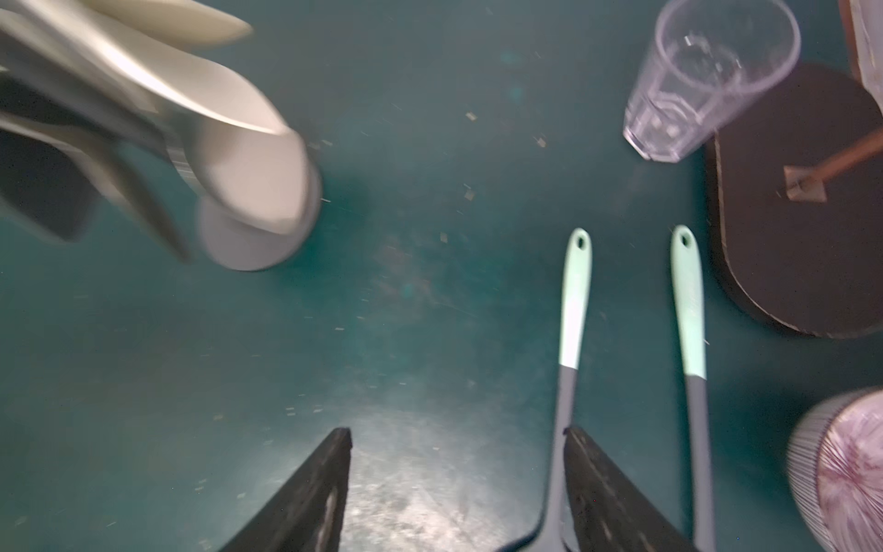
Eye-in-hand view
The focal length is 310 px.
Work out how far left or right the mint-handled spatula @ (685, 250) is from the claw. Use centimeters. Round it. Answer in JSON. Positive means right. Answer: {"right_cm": 19}
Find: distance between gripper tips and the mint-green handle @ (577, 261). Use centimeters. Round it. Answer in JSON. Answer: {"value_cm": 21}
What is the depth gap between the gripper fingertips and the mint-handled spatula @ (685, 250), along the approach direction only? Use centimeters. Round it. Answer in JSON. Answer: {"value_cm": 17}
